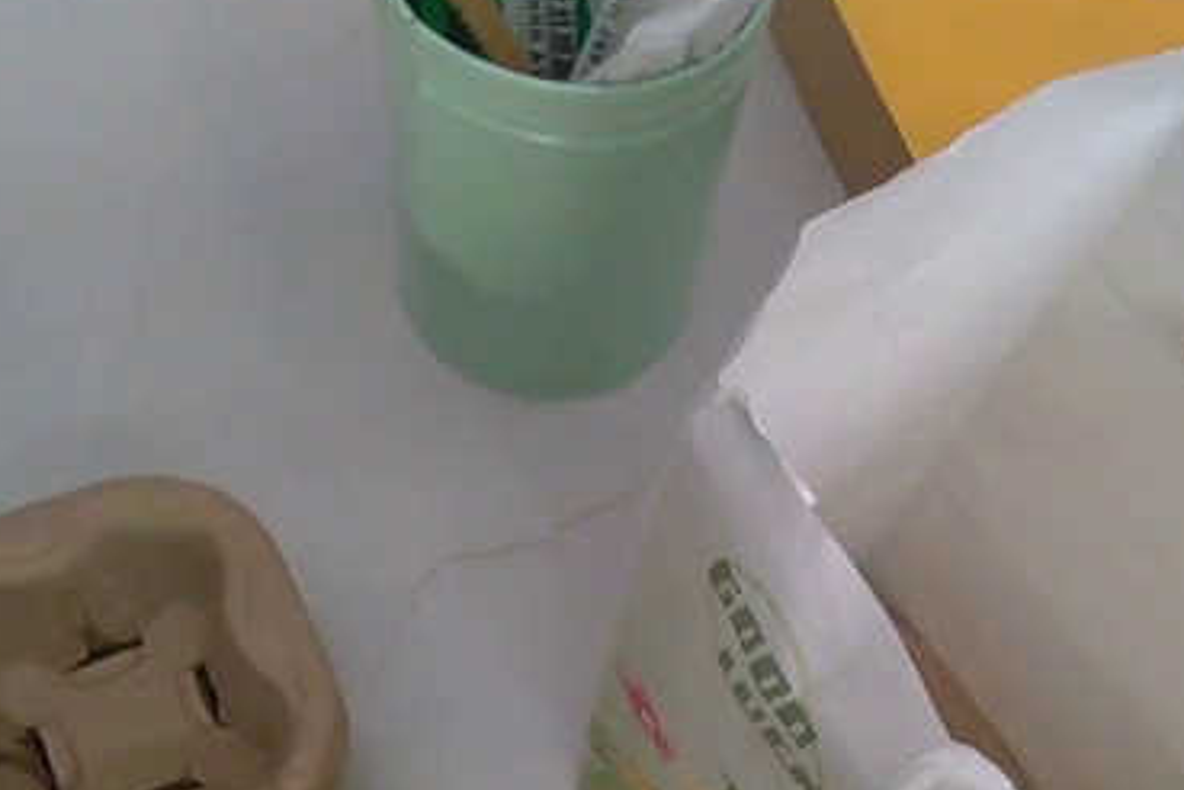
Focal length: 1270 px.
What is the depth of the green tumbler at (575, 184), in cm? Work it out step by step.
Real span ≈ 9.5 cm
Edges: (396, 137), (709, 220)
Span in pixels = sqrt((709 - 396)^2 + (220 - 137)^2) = 324 px
Depth = focal length * real span / span in pixels = 1270 * 9.5 / 324 = 37.2 cm
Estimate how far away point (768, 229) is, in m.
0.488
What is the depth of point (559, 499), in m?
0.431
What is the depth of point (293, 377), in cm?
42.8
